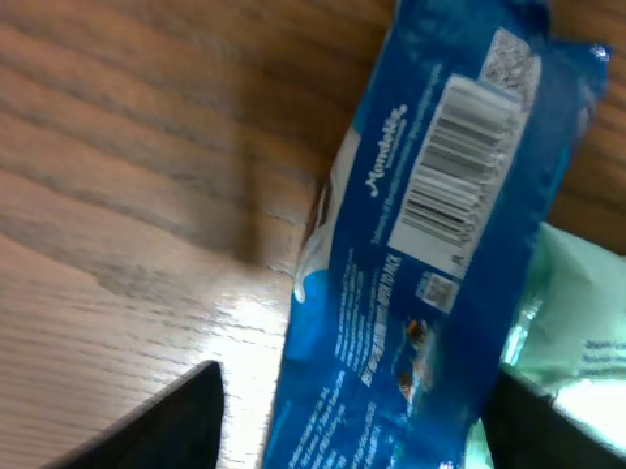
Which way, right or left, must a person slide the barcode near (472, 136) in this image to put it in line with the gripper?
left
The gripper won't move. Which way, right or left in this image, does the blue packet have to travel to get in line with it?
left
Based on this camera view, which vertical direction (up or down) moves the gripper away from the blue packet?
down
